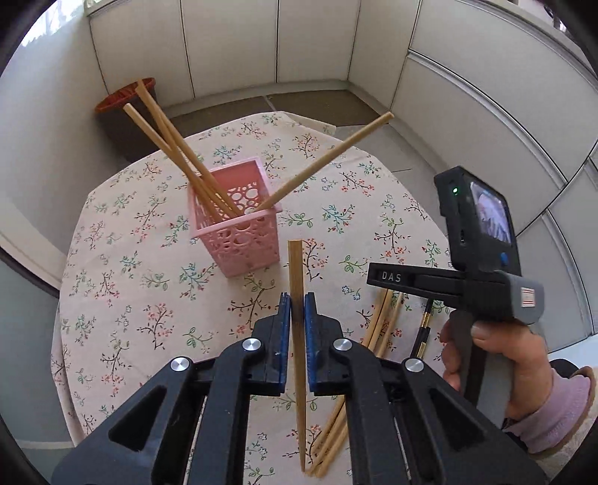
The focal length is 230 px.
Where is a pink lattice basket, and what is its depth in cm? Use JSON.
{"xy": [242, 244], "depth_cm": 21.4}
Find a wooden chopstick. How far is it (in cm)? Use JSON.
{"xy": [287, 189], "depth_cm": 16.4}
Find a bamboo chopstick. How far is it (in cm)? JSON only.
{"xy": [196, 182], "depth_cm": 19.8}
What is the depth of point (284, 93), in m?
1.032
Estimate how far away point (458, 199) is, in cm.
12.2
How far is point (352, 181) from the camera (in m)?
0.348
